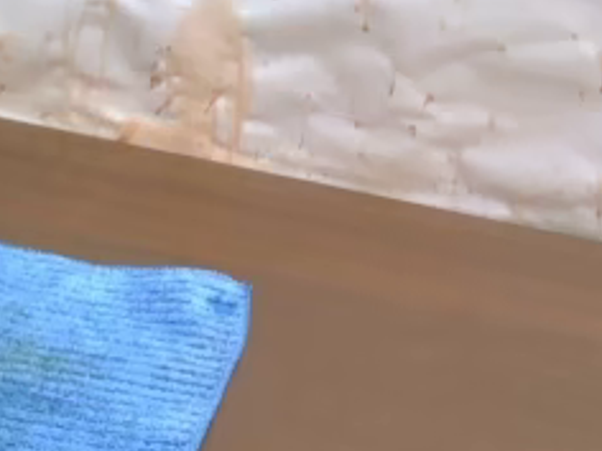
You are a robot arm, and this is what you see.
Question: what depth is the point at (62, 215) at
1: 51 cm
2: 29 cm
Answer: 1

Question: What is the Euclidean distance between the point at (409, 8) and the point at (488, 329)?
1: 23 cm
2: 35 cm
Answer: 1

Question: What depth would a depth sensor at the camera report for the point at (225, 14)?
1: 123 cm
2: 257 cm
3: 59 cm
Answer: 3

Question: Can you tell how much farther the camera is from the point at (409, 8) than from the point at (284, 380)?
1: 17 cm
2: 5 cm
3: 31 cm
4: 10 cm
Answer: 1

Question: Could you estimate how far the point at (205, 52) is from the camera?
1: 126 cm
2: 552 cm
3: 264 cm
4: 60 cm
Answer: 4

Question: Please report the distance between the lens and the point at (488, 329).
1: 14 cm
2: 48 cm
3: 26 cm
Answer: 2

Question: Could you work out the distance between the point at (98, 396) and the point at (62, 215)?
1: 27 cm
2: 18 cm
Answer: 2

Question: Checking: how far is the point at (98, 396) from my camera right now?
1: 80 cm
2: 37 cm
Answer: 2

